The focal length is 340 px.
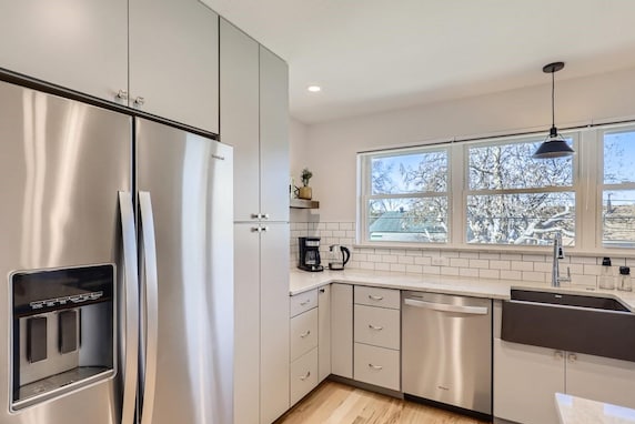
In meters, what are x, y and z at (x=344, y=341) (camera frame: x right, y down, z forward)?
(0.22, 1.05, 2.71)

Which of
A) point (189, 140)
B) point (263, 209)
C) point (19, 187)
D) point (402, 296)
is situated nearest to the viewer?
point (19, 187)

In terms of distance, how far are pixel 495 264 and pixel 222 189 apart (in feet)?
7.57

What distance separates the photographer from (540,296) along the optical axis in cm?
233

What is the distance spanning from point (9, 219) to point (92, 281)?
291 mm

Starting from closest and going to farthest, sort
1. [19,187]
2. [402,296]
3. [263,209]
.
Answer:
[19,187], [263,209], [402,296]

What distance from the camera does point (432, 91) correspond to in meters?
2.77

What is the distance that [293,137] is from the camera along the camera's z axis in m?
3.48

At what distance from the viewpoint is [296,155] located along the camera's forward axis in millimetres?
3529

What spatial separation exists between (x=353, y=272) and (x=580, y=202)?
1880 millimetres

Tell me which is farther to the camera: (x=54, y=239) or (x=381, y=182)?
(x=381, y=182)

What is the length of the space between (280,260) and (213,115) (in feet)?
3.17

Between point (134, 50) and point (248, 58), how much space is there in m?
0.73

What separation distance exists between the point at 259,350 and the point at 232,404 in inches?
14.2

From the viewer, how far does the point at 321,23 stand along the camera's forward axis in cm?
185

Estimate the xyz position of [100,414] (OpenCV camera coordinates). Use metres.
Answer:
(-0.70, 0.66, 1.11)

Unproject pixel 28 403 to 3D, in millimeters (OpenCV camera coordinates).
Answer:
(-808, 537, 964)

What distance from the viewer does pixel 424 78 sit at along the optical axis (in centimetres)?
252

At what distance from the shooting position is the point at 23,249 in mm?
951

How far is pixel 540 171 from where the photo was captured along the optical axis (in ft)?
8.78

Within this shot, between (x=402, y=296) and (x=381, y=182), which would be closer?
(x=402, y=296)

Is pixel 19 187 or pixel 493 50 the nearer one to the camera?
pixel 19 187

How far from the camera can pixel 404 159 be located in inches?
130
